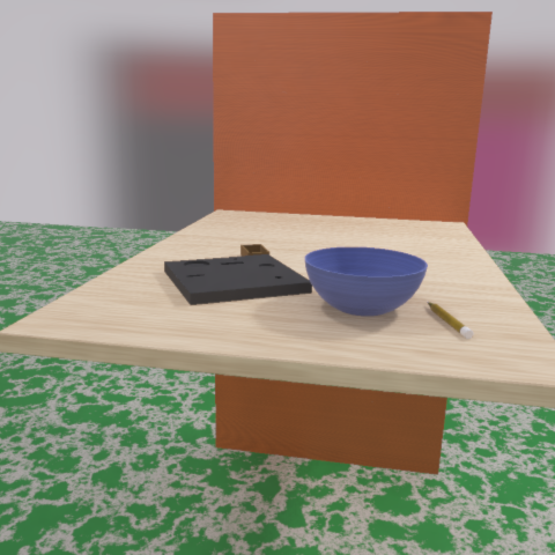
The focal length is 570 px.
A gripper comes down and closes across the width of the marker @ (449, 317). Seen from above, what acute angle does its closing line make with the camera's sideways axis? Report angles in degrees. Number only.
9

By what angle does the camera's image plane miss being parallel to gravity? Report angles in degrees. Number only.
16

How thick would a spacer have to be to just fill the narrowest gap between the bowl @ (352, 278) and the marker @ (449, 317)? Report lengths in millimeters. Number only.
37

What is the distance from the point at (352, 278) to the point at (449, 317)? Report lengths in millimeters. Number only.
166

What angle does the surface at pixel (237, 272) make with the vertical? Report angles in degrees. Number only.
90

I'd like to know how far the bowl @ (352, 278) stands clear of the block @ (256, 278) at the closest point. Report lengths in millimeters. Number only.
27

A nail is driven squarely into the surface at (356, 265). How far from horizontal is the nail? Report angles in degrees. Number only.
24

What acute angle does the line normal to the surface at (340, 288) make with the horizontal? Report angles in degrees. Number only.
20

